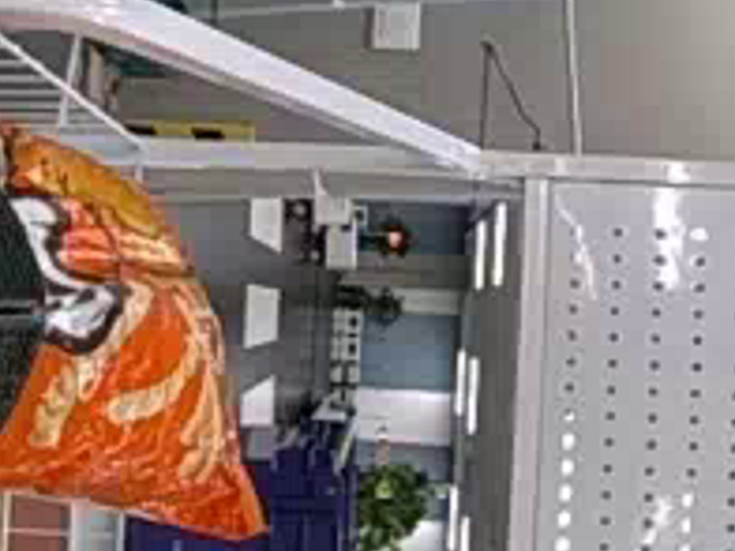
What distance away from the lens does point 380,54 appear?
2.142 meters

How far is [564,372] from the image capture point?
0.501 m

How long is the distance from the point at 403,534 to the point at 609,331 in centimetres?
708.2

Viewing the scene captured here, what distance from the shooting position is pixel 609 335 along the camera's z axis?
50.2 centimetres

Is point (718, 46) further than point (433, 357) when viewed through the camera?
No

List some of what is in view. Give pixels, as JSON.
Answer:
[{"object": "orange bag", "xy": [148, 402]}]

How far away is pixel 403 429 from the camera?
776.4cm

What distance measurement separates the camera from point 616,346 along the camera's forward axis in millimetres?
502

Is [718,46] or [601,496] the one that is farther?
[718,46]

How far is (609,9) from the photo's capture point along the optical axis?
2.140 metres

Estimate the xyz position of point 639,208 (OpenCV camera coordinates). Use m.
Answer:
(0.164, -0.040, 0.507)

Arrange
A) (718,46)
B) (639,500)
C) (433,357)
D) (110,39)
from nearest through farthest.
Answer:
(110,39) < (639,500) < (718,46) < (433,357)

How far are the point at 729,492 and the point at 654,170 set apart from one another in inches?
7.87

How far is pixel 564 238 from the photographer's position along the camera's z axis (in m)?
0.506

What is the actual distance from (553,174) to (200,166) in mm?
220

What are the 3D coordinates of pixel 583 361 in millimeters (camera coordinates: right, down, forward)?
(130, 53, 502)

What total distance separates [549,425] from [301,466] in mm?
652

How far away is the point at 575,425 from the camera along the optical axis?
50.0 cm
